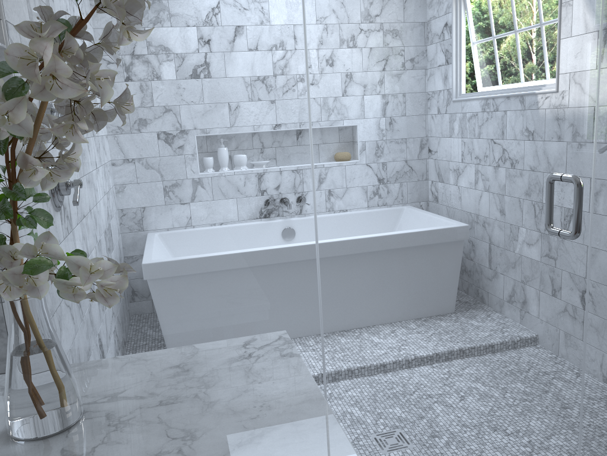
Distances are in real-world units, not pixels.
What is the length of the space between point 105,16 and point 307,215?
9.97 ft

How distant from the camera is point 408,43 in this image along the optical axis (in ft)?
18.5

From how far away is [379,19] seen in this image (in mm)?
5672

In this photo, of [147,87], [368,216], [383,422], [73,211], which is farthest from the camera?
[147,87]

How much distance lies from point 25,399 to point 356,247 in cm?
367

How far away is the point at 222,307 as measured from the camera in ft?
14.4

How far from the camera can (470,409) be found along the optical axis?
3.38m

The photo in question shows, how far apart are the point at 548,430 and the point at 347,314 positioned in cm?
164

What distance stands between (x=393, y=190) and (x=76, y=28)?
4.77 m

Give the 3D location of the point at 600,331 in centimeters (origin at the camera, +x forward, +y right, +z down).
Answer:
(379, 214, 74)

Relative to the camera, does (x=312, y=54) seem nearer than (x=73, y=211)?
No

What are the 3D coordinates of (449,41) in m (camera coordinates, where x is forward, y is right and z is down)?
(5.39, 1.50, -1.91)

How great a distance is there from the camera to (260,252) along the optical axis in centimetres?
445

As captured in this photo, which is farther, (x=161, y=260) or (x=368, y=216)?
(x=368, y=216)

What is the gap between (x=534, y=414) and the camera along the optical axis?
11.1ft

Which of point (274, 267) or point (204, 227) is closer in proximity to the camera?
point (274, 267)

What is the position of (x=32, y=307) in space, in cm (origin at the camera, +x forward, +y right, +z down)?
(84, -44, 13)

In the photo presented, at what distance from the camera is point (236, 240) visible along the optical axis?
5.16 meters

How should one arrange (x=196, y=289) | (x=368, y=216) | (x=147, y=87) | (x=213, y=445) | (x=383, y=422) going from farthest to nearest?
(x=147, y=87), (x=368, y=216), (x=196, y=289), (x=383, y=422), (x=213, y=445)

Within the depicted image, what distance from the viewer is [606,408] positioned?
356 centimetres

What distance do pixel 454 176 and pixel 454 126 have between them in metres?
0.52

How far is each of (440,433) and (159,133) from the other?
3936 millimetres

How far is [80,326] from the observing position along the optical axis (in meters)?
3.82
